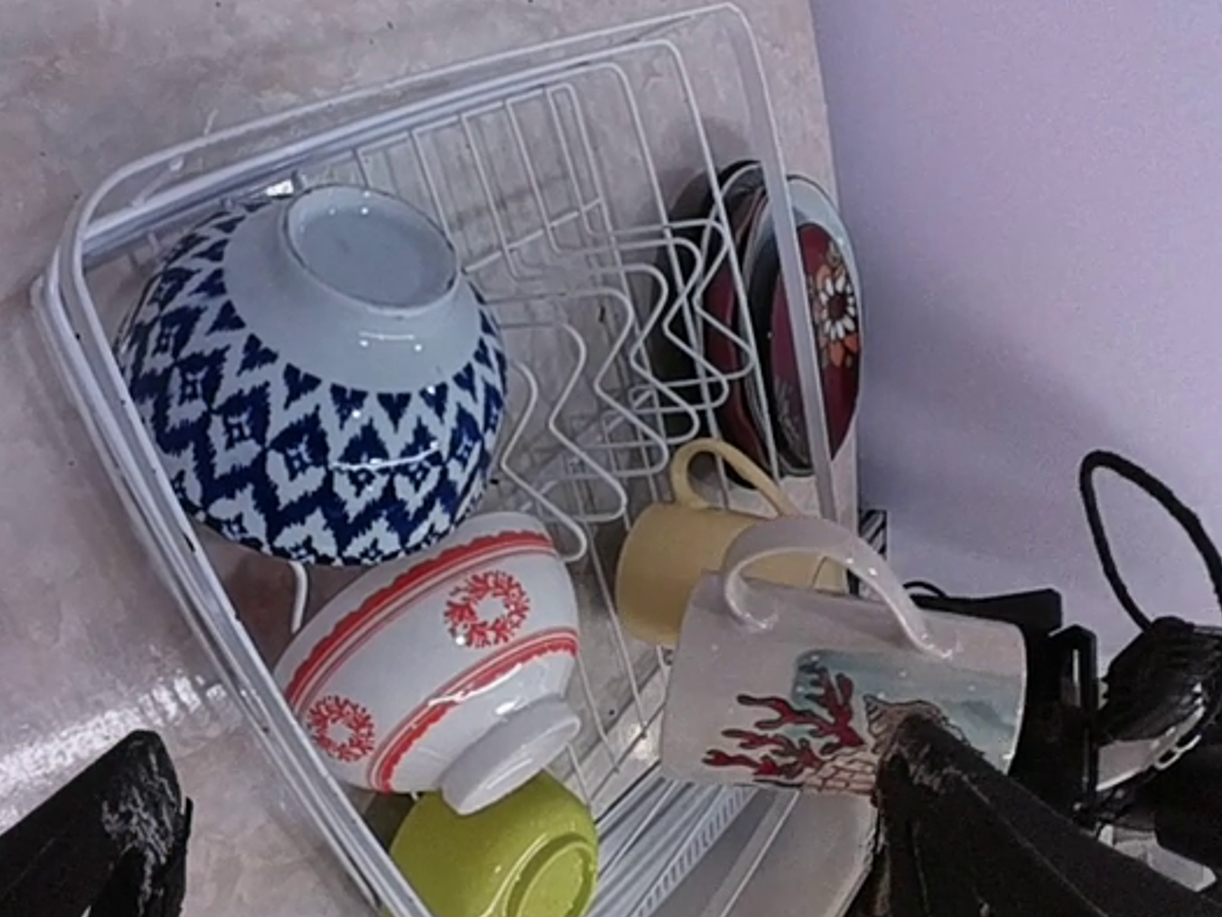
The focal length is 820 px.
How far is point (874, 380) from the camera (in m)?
0.817
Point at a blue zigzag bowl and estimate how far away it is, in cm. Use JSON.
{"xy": [310, 352], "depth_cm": 18.1}
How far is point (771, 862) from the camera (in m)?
0.663
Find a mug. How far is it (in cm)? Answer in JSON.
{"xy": [797, 683], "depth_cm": 27.5}
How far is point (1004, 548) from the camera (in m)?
0.752
